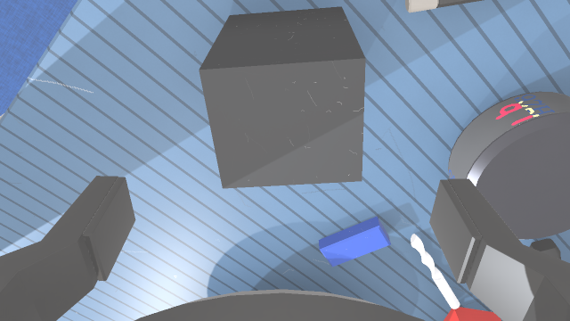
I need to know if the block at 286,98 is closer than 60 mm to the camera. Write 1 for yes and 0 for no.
0
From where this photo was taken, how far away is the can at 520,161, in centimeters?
It's 21.2 cm away.
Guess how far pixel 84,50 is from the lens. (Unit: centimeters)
Depth: 21.9 cm.
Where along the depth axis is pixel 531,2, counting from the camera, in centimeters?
Maybe 20.2 cm.
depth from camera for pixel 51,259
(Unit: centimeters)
8.3 cm or so.
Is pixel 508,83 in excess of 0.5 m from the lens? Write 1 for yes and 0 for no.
0
